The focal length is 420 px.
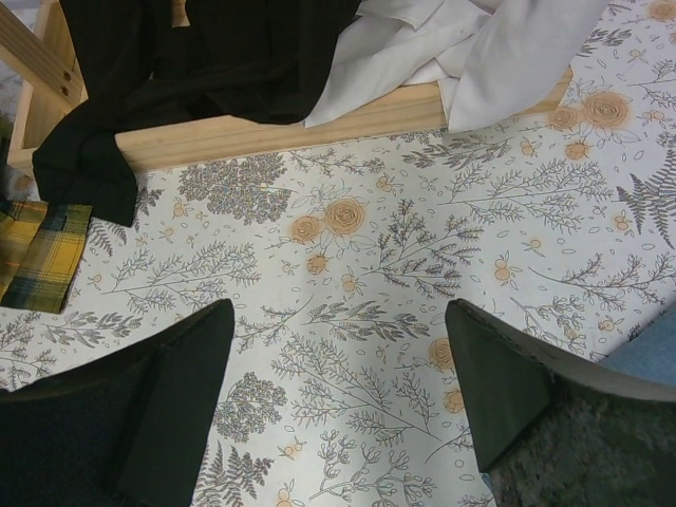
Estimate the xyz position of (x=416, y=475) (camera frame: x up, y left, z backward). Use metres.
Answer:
(-0.174, -0.060, -0.328)

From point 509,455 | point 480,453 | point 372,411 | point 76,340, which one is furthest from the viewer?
point 76,340

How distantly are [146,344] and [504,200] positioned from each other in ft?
1.187

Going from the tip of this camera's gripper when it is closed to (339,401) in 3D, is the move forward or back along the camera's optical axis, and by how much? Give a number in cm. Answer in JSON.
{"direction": "forward", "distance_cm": 20.5}

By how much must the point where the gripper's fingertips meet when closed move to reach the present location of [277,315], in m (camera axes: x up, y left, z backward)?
(-0.035, 0.059, -0.237)

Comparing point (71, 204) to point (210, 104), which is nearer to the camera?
point (210, 104)

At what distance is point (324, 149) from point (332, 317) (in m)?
0.179

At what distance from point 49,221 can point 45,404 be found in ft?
1.580

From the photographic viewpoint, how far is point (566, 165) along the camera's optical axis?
394 millimetres

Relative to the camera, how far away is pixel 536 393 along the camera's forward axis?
0.267ft

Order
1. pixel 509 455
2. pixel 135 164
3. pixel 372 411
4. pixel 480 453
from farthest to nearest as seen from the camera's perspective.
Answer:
pixel 135 164, pixel 372 411, pixel 480 453, pixel 509 455

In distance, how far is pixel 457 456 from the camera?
328 mm

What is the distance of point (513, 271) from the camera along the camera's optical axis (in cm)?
36.8

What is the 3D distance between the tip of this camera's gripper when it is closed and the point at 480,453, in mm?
64

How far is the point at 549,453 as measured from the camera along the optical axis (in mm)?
76

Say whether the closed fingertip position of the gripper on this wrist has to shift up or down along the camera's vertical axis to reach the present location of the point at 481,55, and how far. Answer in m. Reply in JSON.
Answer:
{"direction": "up", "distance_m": 0.168}

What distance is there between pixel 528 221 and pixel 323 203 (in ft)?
0.641

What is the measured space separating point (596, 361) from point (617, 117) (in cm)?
24.1

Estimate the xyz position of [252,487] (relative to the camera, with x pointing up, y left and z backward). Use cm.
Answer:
(-19.1, 7.4, -34.2)

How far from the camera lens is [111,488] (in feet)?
0.242

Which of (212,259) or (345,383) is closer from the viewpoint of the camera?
(345,383)

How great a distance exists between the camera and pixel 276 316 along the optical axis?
1.268 ft

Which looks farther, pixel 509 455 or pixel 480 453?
pixel 480 453

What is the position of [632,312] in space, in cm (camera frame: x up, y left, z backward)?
(-4.5, -24.4, -34.4)

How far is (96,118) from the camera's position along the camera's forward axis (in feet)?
1.382

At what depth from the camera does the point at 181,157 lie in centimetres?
44.0

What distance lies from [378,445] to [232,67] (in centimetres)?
39.1
